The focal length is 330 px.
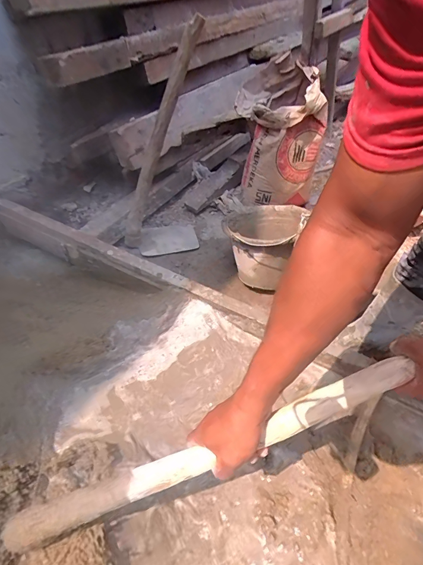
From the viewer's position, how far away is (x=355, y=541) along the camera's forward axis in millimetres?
586

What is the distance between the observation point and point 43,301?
1.058 meters

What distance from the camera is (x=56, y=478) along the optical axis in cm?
56.7

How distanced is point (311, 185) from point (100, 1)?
1.116 metres

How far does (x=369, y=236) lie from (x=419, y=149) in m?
0.092

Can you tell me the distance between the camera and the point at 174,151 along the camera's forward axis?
1.404 meters

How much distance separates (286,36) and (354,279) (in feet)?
7.561

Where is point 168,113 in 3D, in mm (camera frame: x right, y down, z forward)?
(-130, -506, 997)

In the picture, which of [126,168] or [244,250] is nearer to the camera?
[244,250]

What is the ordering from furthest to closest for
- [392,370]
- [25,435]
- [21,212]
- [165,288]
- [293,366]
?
1. [21,212]
2. [165,288]
3. [25,435]
4. [392,370]
5. [293,366]

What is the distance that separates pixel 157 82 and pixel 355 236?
1.443m

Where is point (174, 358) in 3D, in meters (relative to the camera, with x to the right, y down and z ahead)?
(-0.094, 0.192, 0.842)

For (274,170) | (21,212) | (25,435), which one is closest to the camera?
(25,435)

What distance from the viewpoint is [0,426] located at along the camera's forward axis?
652 millimetres

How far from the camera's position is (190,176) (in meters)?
1.538

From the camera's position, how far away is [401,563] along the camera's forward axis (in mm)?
566

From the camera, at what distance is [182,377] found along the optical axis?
2.659ft

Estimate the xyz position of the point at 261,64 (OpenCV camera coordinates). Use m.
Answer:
(0.290, -1.260, 1.917)

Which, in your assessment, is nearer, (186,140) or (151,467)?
(151,467)

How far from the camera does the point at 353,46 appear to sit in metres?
2.221

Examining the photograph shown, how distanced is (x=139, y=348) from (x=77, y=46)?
3.619ft

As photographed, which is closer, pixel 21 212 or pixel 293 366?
pixel 293 366

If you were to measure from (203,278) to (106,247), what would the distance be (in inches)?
13.31
